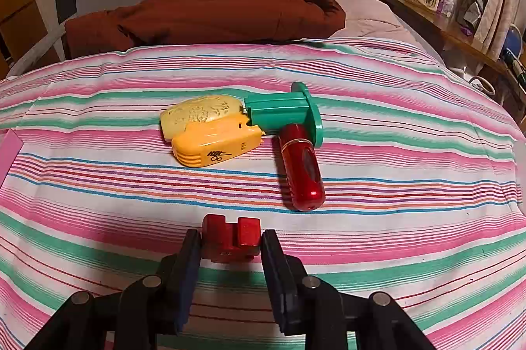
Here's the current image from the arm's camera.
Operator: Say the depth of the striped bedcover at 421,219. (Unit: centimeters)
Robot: Approximately 15.7 cm.
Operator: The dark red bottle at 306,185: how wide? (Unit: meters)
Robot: 0.025 m wide.
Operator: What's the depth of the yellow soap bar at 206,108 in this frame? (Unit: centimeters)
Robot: It's 19.8 cm away.
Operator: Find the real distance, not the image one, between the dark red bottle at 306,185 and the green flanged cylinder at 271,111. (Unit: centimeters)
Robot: Estimated: 6.8 cm.
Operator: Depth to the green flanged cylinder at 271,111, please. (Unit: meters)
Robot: 0.189 m, roughly.
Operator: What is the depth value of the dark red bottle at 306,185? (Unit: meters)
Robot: That's 0.160 m.
